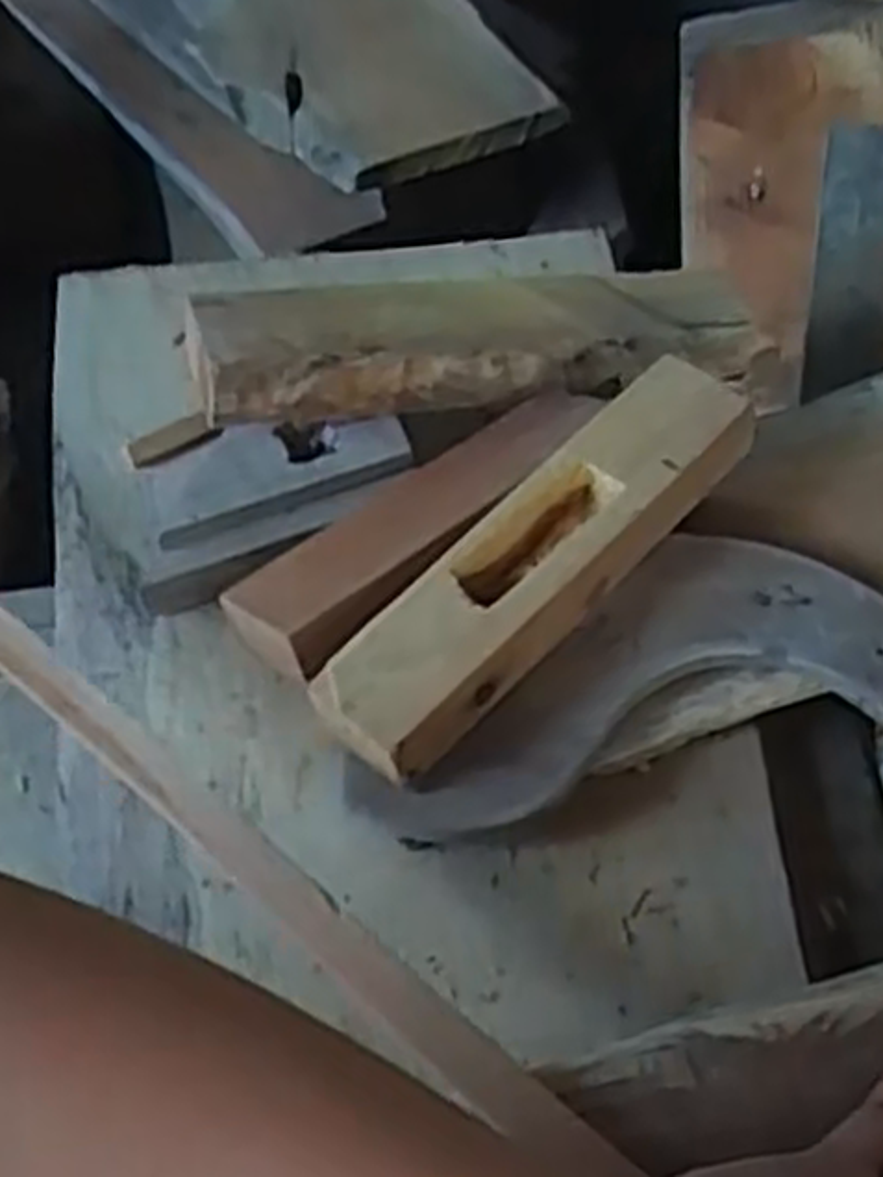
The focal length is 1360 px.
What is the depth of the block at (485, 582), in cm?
52.4
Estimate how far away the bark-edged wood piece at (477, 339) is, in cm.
60.6
